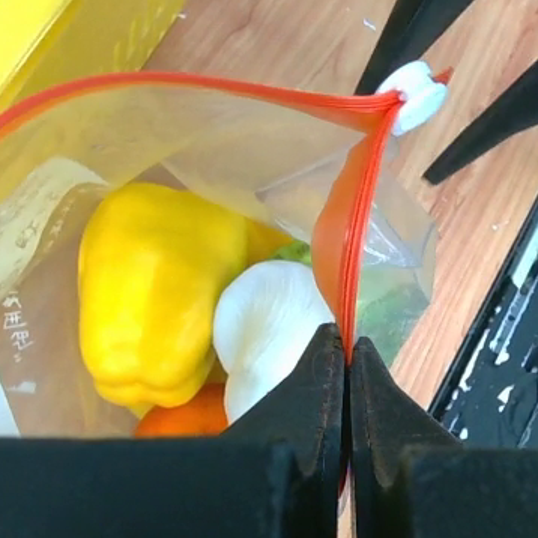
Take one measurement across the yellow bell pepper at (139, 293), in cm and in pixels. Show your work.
Actual span ~ 5.3 cm
Edge pixels: (78, 273), (213, 317)
Span in the image = sqrt((213 - 78)**2 + (317 - 273)**2) = 142 px
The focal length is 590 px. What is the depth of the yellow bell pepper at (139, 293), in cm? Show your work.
Depth = focal length * actual span / span in the image = 590 * 5.3 / 142 = 22.0 cm
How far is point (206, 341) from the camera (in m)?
0.227
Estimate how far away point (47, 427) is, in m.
0.231
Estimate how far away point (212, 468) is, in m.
0.033
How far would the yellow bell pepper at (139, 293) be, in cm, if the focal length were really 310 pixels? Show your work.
Depth = focal length * actual span / span in the image = 310 * 5.3 / 142 = 11.6 cm
